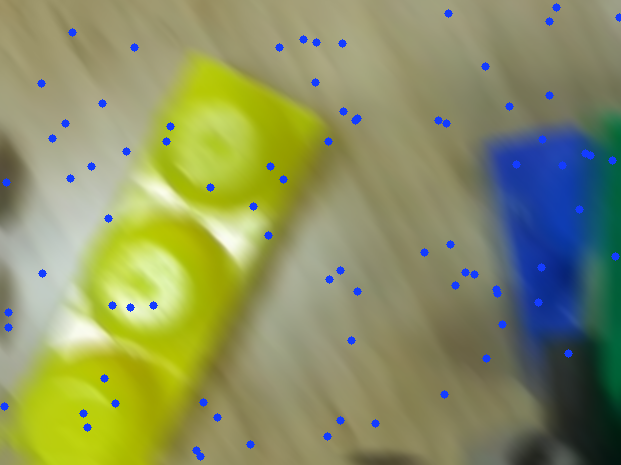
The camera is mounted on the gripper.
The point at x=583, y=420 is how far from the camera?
About 0.132m
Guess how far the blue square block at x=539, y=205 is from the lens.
About 0.231m
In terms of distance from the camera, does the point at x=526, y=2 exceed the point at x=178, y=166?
Yes
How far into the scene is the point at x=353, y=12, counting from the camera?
About 0.279m
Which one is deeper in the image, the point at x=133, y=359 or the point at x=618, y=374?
The point at x=133, y=359
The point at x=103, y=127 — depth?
About 0.285m
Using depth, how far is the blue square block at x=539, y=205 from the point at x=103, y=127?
About 0.114m
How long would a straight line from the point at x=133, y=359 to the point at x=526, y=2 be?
About 0.130m
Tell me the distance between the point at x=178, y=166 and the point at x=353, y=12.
About 0.076m
